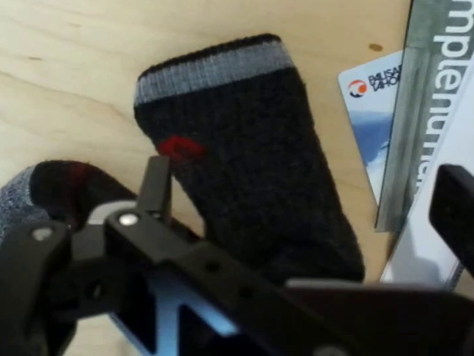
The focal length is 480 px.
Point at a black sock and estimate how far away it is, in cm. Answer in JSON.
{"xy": [258, 145], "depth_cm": 20.4}
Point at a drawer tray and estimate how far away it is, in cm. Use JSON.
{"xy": [60, 13], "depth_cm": 21.7}
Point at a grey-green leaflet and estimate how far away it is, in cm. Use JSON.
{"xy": [445, 13], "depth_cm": 21.7}
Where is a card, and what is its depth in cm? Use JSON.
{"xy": [370, 106], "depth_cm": 23.4}
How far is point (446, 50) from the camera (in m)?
0.22
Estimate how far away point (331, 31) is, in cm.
22.2
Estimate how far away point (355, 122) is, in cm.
23.7
